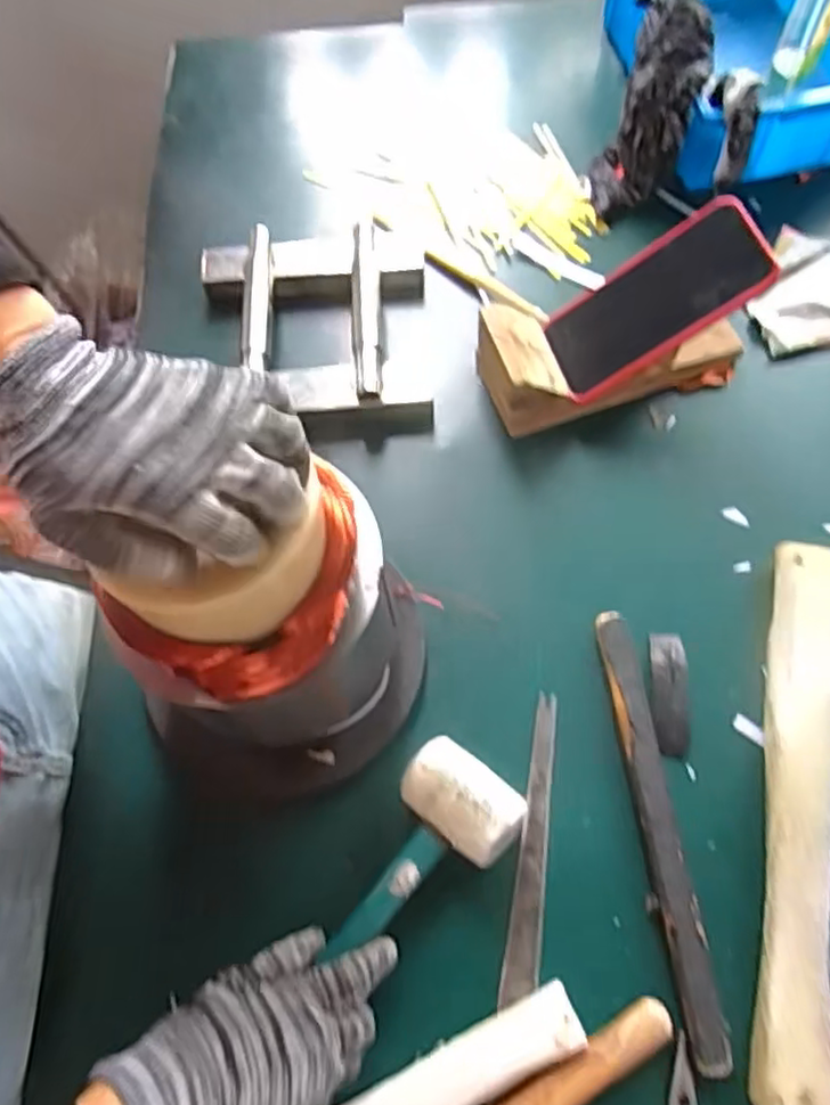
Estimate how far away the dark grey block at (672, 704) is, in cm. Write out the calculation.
Opposite edges: (666, 633), (671, 758)
Physical size ≈ 8.5 cm
Size in the image = sqrt((671 - 666)^2 + (758 - 633)^2) = 125 px
Focal length ≈ 750 px
Distance = focal length * physical size / size in the image = 750 * 8.5 / 125 = 51.0 cm
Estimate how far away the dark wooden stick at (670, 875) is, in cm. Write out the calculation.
Opposite edges: (603, 612), (718, 1081)
Physical size ≈ 30.5 cm
Size in the image = sqrt((718 - 603)^2 + (1081 - 612)^2) = 483 px
Distance = focal length * physical size / size in the image = 750 * 30.5 / 483 = 47.4 cm
